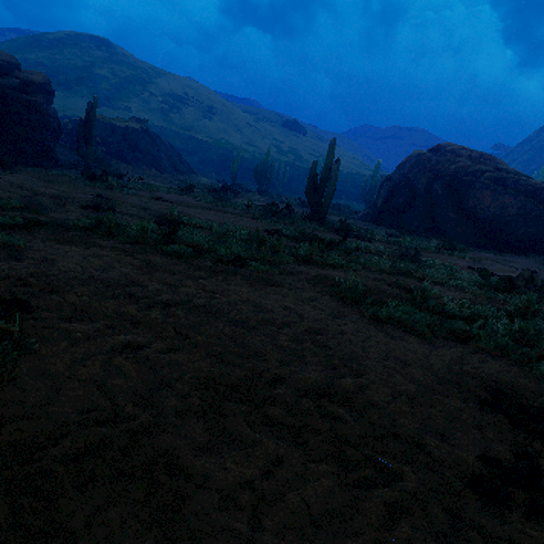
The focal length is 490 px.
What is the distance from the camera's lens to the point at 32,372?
2.81 m

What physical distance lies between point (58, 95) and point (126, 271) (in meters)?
68.3

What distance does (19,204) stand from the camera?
9.11m

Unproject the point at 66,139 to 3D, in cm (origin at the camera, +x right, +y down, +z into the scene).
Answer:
(-1414, -898, 3376)

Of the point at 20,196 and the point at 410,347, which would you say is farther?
the point at 20,196

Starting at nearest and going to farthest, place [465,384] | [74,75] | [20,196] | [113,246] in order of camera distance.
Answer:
1. [465,384]
2. [113,246]
3. [20,196]
4. [74,75]

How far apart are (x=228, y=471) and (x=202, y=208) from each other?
45.5 ft

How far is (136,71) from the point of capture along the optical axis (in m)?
77.8

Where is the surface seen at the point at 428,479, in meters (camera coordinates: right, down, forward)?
(0.81, 1.08, 2.50)

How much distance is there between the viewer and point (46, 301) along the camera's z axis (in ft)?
13.4

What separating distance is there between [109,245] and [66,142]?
2990 cm

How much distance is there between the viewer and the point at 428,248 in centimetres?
1575

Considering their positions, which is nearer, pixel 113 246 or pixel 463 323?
pixel 463 323

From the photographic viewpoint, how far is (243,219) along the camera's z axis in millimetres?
14512

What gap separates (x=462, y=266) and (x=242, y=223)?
5893mm

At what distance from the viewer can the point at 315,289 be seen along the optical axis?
6741mm

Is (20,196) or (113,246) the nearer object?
(113,246)

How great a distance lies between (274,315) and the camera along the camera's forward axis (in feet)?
16.6

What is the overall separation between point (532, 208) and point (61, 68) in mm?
67949

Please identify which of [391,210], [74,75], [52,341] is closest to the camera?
[52,341]

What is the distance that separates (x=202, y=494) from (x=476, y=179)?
24.7 meters

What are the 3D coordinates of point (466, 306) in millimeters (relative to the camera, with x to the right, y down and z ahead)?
(2905, 536, 7449)

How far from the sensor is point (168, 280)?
5.65 meters
